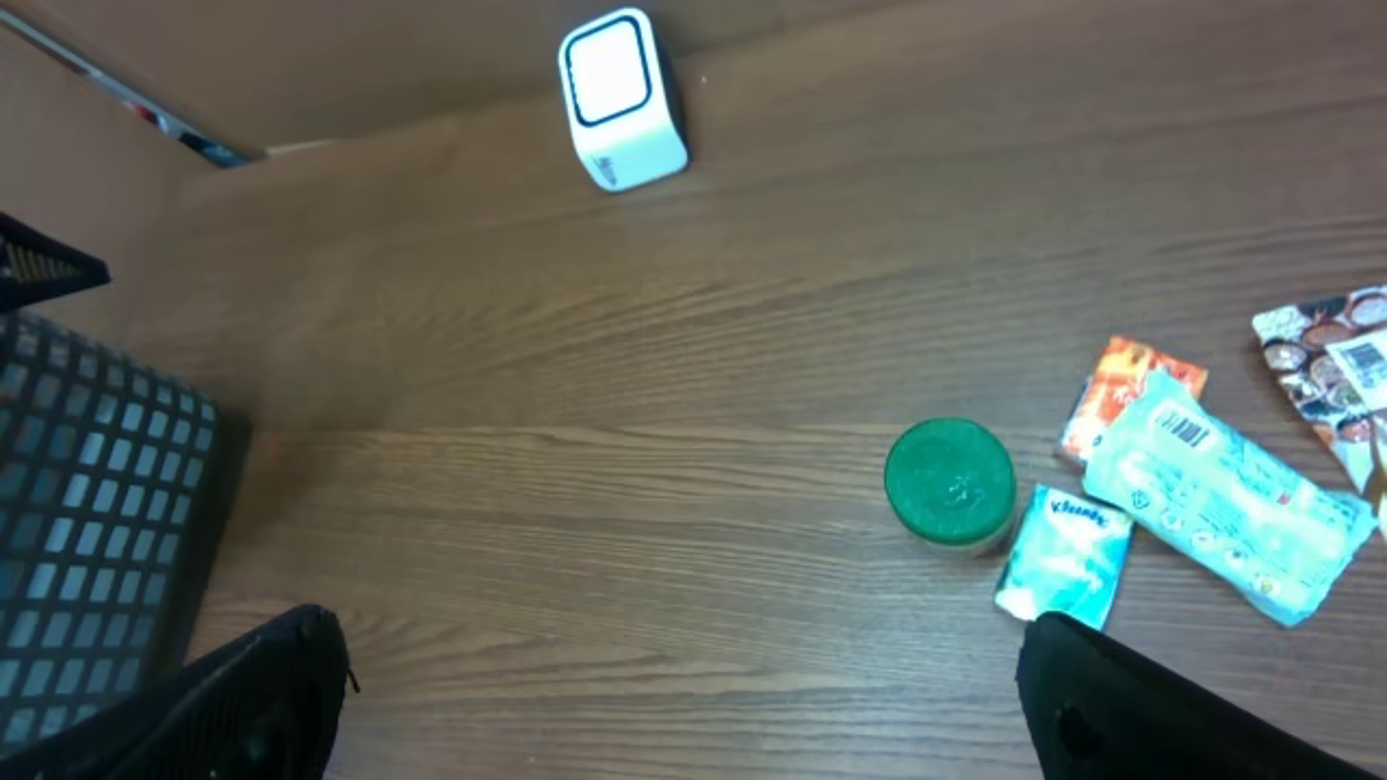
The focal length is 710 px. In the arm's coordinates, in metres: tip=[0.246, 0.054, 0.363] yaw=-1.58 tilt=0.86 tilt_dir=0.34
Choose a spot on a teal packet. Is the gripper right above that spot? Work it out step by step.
Teal packet: at (1063, 573)
Going straight down, the gripper lands at: (923, 654)
Gap right in the image ≈ 0.080 m
Gap up in the image ≈ 0.042 m
Image right, in the arm's axes = (cos(yaw), sin(yaw)) = (cos(-1.58), sin(-1.58)) = (-0.009, -1.000)
Image up, in the arm's axes = (-sin(yaw), cos(yaw)) = (1.000, -0.009)
Move = gap right * image right + gap up * image up = 0.080 * (-0.009, -1.000) + 0.042 * (1.000, -0.009) = (0.041, -0.080) m
Target = tip + move = (0.246, 0.054) + (0.041, -0.080) = (0.287, -0.026) m
Length of the move = sqrt(0.041^2 + (-0.080)^2) = 0.090 m
Lined up (within 0.02 m)? 0.090 >= 0.02, so no
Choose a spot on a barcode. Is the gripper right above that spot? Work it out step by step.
Barcode: at (1177, 423)
Going straight down, the gripper lands at: (923, 654)
Gap right in the image ≈ 0.144 m
Gap up in the image ≈ 0.113 m
Image right, in the arm's axes = (cos(yaw), sin(yaw)) = (cos(-1.58), sin(-1.58)) = (-0.009, -1.000)
Image up, in the arm's axes = (-sin(yaw), cos(yaw)) = (1.000, -0.009)
Move = gap right * image right + gap up * image up = 0.144 * (-0.009, -1.000) + 0.113 * (1.000, -0.009) = (0.112, -0.145) m
Target = tip + move = (0.246, 0.054) + (0.112, -0.145) = (0.358, -0.091) m
Length of the move = sqrt(0.112^2 + (-0.145)^2) = 0.183 m
Lined up (within 0.02 m)? 0.183 >= 0.02, so no
